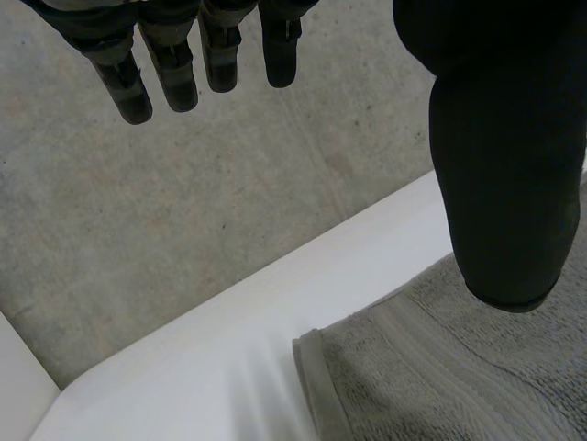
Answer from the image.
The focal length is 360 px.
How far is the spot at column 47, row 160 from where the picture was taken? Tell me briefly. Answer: The depth of the spot at column 47, row 160 is 55 centimetres.
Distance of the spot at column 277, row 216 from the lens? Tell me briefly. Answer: From the viewpoint of this photo, the spot at column 277, row 216 is 66 centimetres away.
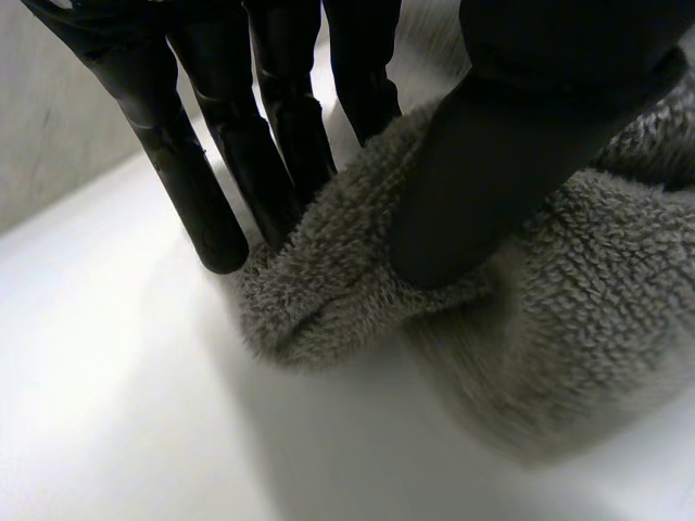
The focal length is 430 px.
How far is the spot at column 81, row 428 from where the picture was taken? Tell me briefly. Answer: The depth of the spot at column 81, row 428 is 23 centimetres.
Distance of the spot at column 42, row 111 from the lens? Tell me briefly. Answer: From the viewpoint of this photo, the spot at column 42, row 111 is 58 centimetres away.
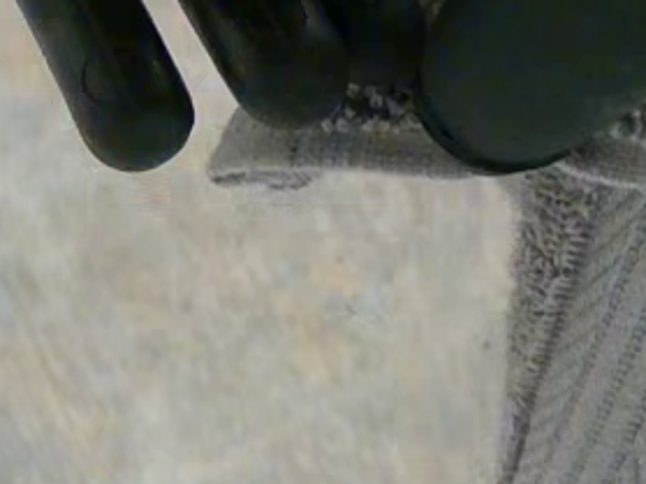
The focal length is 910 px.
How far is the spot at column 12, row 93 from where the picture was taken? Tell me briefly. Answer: The depth of the spot at column 12, row 93 is 59 centimetres.
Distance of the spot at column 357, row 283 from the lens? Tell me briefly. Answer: From the viewpoint of this photo, the spot at column 357, row 283 is 60 centimetres away.
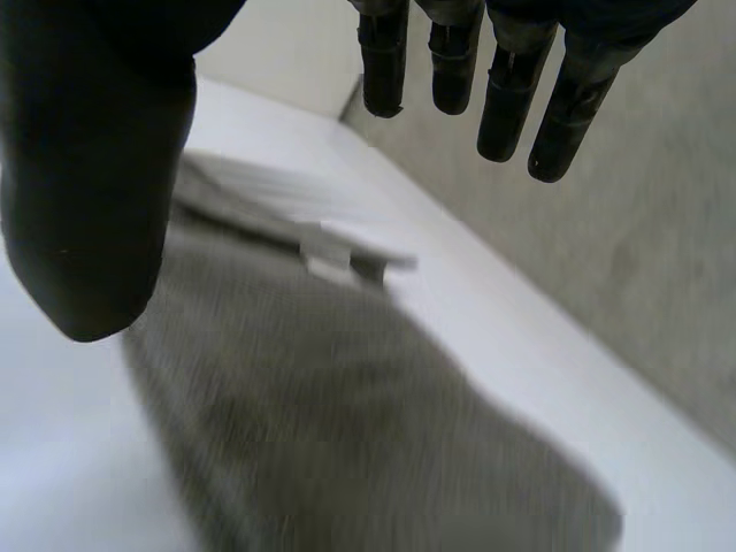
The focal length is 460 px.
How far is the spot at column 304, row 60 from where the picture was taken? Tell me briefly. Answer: The depth of the spot at column 304, row 60 is 80 centimetres.
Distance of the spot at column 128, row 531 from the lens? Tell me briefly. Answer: From the viewpoint of this photo, the spot at column 128, row 531 is 17 centimetres away.
